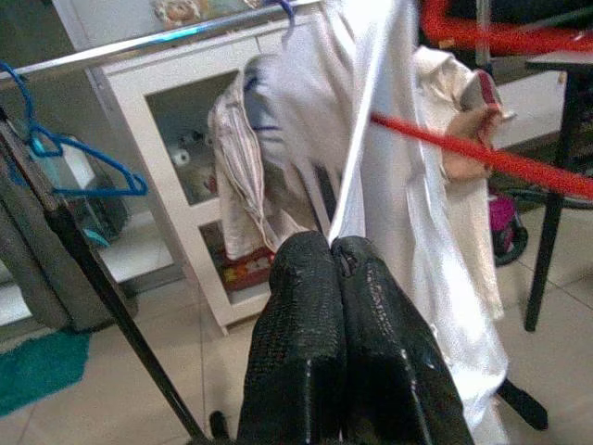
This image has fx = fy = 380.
[request] Which of the surface at x=314, y=272 and the surface at x=121, y=102 is the camera farther from? Return JSON.
[reply] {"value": "surface at x=121, y=102"}
[request] Give the depth of the surface at x=486, y=215 relative to the camera. [inches] Return JSON.
[reply] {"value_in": 24.7}
[request] Range to the surface at x=169, y=128, in inches? Return JSON.
[reply] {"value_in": 37.0}
